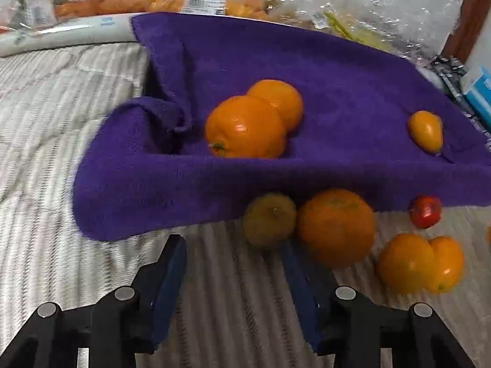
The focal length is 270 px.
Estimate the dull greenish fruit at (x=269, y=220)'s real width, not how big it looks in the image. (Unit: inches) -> ~1.0 inches
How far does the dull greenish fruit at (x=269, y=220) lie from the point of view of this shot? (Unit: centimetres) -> ~12.0 centimetres
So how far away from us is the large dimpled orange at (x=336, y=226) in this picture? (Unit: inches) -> ~4.6 inches
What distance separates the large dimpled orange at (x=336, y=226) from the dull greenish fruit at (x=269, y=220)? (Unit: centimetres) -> ~3.1 centimetres
